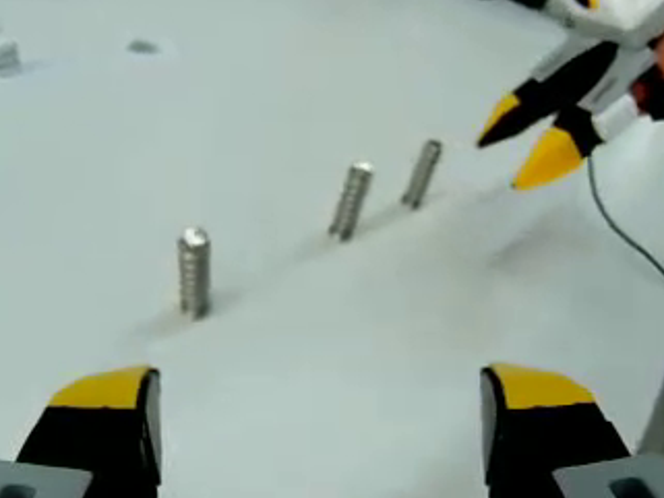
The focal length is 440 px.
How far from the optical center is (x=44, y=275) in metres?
0.213

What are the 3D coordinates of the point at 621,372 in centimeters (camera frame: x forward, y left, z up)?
(26.1, -20.8, -10.0)

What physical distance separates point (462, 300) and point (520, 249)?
90 millimetres

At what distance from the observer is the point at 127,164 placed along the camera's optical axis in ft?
0.967

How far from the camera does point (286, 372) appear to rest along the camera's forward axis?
22.0 centimetres

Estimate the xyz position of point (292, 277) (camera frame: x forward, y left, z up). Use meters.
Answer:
(0.265, 0.023, -0.018)

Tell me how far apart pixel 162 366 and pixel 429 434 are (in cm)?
13.8

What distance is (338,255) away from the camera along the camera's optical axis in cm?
28.6

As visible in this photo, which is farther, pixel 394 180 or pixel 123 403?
pixel 394 180

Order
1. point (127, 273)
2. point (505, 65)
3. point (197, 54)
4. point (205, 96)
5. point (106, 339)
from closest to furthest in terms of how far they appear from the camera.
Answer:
point (106, 339), point (127, 273), point (205, 96), point (197, 54), point (505, 65)

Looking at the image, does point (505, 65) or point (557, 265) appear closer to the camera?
point (557, 265)

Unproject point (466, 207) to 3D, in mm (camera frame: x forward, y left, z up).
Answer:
(358, -114, 32)

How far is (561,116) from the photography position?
0.252 metres

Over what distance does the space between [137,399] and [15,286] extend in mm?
178

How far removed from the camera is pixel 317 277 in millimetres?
269

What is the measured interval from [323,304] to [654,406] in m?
0.255

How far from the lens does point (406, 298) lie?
273 mm

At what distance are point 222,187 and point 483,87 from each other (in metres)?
0.452

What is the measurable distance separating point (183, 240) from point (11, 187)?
16.9 centimetres

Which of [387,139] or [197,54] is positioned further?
[197,54]

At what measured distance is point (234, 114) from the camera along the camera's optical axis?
1.229 feet

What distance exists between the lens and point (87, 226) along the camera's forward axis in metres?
0.247

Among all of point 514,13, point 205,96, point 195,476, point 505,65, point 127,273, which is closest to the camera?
point 195,476
